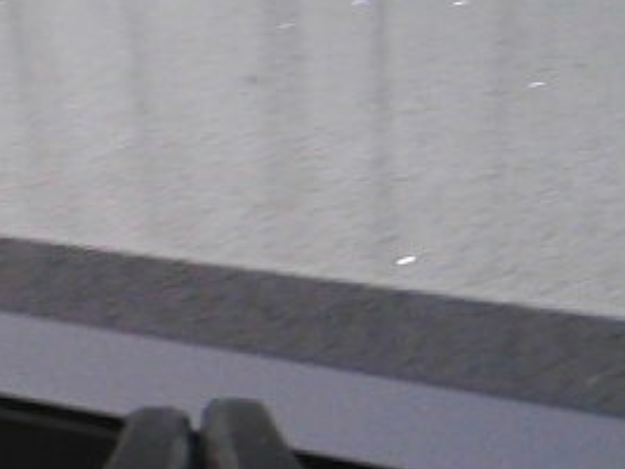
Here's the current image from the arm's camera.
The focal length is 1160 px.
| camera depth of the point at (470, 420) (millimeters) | 462 |
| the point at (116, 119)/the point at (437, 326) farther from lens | point at (116, 119) |
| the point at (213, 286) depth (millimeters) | 476 |
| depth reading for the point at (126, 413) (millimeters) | 529 |
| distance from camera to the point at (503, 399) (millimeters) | 452 |
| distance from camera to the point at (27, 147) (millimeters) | 615 |
